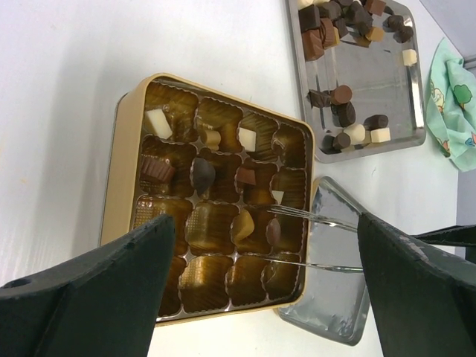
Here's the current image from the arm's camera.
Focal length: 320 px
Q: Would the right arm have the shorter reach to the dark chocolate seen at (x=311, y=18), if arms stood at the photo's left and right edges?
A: Yes
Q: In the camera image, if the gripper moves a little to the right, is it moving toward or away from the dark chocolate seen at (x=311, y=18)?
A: Toward
